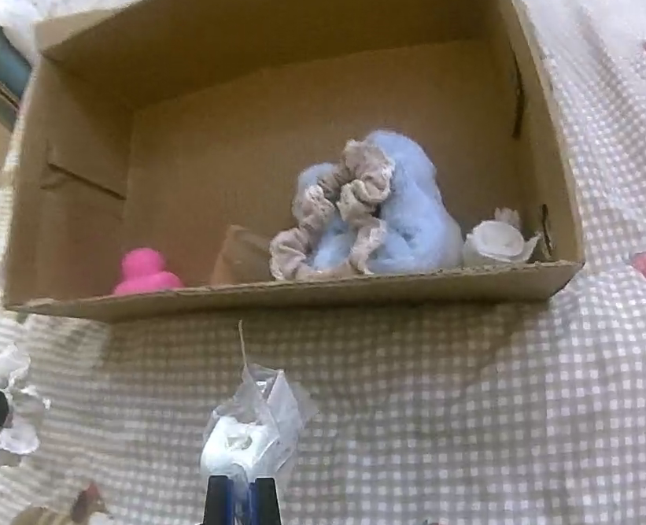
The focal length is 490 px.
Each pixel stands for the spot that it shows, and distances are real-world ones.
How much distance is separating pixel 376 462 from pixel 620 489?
0.368 ft

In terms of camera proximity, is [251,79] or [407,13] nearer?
[407,13]

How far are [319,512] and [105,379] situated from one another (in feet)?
0.51

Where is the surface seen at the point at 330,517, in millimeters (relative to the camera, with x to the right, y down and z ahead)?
(6, 111, 193)

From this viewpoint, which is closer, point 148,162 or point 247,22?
point 247,22

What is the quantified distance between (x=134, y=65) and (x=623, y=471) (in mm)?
367

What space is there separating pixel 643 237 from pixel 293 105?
230 millimetres

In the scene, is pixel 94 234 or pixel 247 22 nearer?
pixel 247 22

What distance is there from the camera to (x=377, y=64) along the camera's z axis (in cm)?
30.5

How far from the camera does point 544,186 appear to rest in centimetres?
19.7

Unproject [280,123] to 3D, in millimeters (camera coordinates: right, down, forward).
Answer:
(-25, -94, 316)

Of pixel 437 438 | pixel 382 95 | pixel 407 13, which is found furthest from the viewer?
pixel 382 95

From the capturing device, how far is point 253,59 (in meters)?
0.32

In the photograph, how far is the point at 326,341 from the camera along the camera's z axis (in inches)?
9.27

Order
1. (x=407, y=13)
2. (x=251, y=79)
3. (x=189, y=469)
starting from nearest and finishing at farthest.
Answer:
(x=189, y=469), (x=407, y=13), (x=251, y=79)

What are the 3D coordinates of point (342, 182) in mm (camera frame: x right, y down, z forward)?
(10, -40, 240)

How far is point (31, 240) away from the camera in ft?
0.83

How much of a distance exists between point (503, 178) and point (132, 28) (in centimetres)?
23.9

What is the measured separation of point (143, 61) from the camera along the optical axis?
0.30m

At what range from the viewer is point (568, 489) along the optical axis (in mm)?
166

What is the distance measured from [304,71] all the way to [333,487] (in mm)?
263

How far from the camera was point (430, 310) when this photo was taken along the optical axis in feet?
0.74

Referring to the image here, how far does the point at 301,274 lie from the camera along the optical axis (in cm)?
23.3
